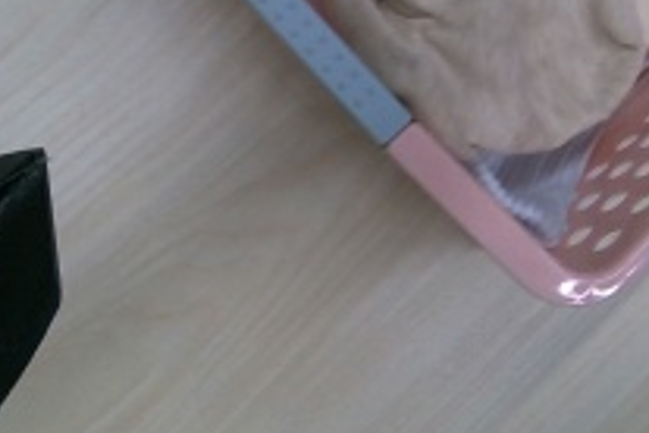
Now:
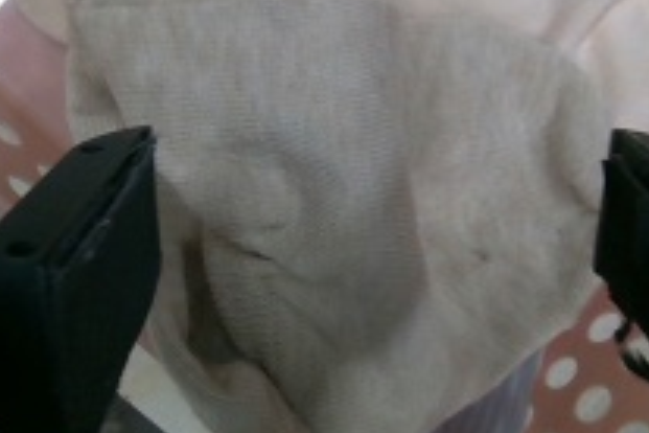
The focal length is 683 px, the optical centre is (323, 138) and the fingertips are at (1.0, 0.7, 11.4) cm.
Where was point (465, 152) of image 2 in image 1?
[538, 4]
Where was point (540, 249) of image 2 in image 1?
[585, 75]
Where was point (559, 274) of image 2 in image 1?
[597, 91]
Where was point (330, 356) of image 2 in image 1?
[463, 80]
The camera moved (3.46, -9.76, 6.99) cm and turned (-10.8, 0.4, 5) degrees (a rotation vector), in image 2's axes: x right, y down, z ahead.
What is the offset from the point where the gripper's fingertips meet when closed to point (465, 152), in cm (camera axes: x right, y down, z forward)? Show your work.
Same point in image 1: (538, 4)
Lens distortion: small
Without the rotation = (538, 4) rotated by (10.8, -0.4, -5) degrees = (526, -156)
Parallax in y = -156 - 152 = -308 px
Pixels from centre = -156 - 138 = -294 px
Depth = (focal length · move down - pixels from centre · move ahead) / parallax = (683 · (-9.76) - (-294) · 6.99) / (-308) = (-6666.08 - (-2055.06)) / (-308) = -4611.02 / (-308) = 15.0 cm
Right of the camera = (x - centre x) · depth / focal length = (465 - 323) · 15.0 / 683 = 3.1 cm
Down from the camera = (y - centre y) · depth / focal length = (152 - 138) · 15.0 / 683 = 0.3 cm
From the fingertips = (right, down, depth) - fingertips = (3.1, 0.3, 15.0) - (1.0, 0.7, 11.4) = (2.1, -0.4, 3.6) cm
Between the fingers? no
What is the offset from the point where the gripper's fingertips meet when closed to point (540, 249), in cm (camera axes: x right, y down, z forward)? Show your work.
Same point in image 1: (585, 75)
Lens distortion: small
Without the rotation = (585, 75) rotated by (10.8, -0.4, -5) degrees = (577, -82)
Parallax in y = -82 - 249 = -331 px
Pixels from centre = -82 - 138 = -220 px
Depth = (focal length · move down - pixels from centre · move ahead) / parallax = (683 · (-9.76) - (-220) · 6.99) / (-331) = (-6666.08 - (-1537.8)) / (-331) = -5128.28 / (-331) = 15.5 cm
Right of the camera = (x - centre x) · depth / focal length = (540 - 323) · 15.5 / 683 = 4.9 cm
Down from the camera = (y - centre y) · depth / focal length = (249 - 138) · 15.5 / 683 = 2.5 cm
From the fingertips = (right, down, depth) - fingertips = (4.9, 2.5, 15.5) - (1.0, 0.7, 11.4) = (3.9, 1.8, 4.1) cm
Between the fingers? no
